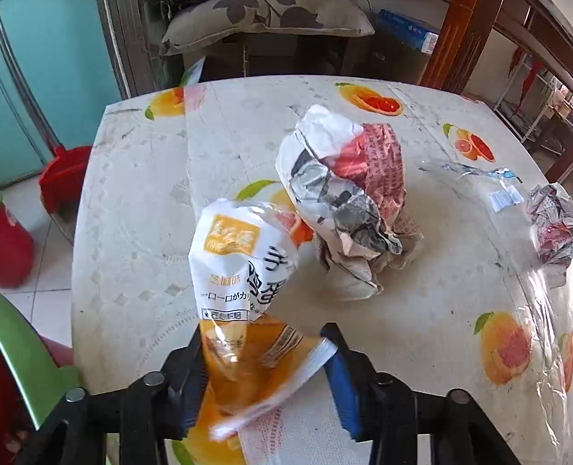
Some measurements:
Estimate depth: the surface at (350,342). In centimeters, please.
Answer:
12.3 cm.
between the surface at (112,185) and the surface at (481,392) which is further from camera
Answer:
The surface at (112,185).
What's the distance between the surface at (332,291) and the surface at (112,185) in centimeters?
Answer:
15.3 cm.
